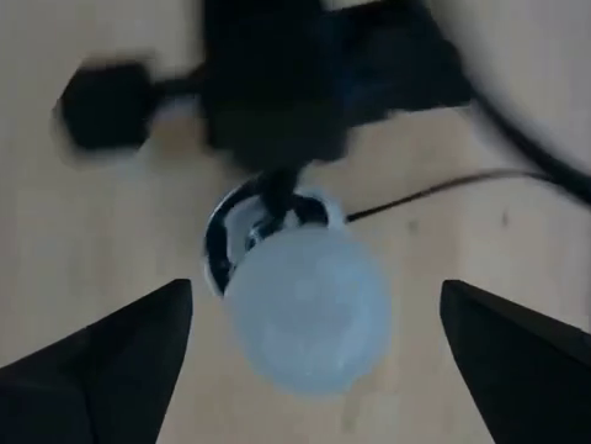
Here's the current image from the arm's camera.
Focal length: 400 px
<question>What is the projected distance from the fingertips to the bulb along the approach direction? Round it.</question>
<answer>2 cm</answer>
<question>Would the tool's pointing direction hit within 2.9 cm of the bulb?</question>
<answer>yes</answer>
